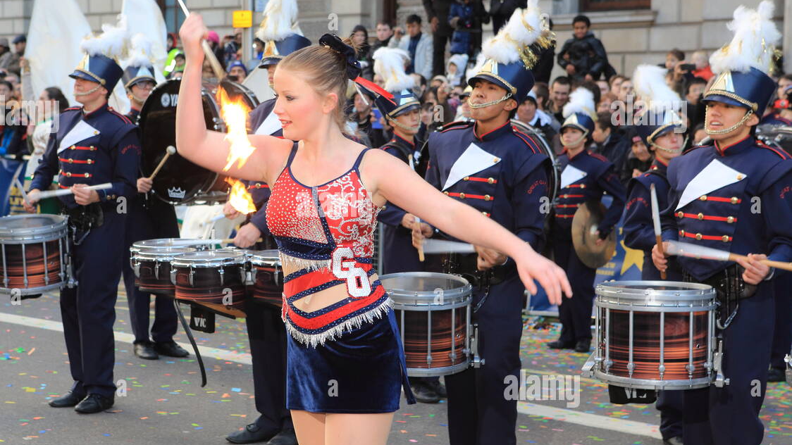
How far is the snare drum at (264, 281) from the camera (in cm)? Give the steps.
Endpoints: (265, 249), (268, 303)
True size ≈ 29.6 cm
Size in the image = √((268 - 265)² + (303 - 249)²) = 54 px
Focal length ≈ 1140 px
Distance = focal length · true size / size in the image = 1140 · 29.6 / 54 = 624.9 cm
